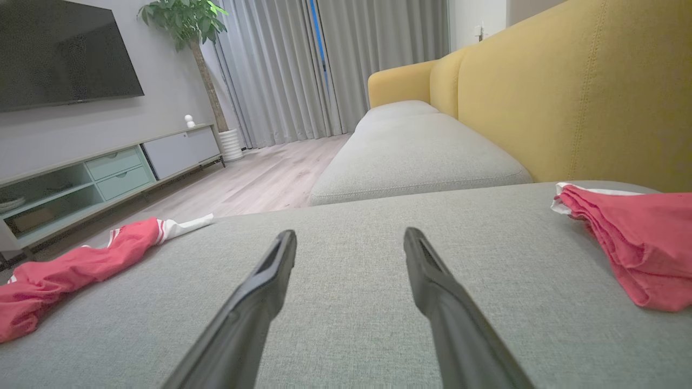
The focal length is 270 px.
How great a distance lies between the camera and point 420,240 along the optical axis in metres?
0.098

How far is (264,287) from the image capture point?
81mm

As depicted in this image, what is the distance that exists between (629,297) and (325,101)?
3.840 meters

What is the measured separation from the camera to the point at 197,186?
8.162ft

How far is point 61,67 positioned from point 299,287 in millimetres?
2763

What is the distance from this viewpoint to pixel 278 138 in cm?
395.8

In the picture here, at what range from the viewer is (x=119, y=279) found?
1.234 ft

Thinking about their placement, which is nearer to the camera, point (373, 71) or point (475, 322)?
point (475, 322)

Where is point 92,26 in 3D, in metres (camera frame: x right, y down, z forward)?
(-2.039, -1.523, 2.001)

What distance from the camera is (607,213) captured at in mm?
239

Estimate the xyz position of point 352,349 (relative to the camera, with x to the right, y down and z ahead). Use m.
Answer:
(0.005, 0.106, 0.211)

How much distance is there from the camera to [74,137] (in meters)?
1.951

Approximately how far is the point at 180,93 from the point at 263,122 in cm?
112.8

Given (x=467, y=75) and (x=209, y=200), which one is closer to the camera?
(x=467, y=75)

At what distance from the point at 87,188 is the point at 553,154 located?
8.345 ft

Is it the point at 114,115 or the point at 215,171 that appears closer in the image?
the point at 114,115

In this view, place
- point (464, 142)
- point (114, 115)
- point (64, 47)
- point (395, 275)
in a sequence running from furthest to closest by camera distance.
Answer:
point (114, 115) > point (64, 47) > point (464, 142) > point (395, 275)

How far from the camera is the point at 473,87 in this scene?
1136 millimetres

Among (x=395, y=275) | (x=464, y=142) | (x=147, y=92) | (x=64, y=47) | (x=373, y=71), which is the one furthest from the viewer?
(x=373, y=71)

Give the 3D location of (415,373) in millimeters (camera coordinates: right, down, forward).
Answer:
(49, 112, 187)

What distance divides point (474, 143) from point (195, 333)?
808 millimetres

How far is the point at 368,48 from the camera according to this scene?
3281mm

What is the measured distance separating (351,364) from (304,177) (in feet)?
6.511
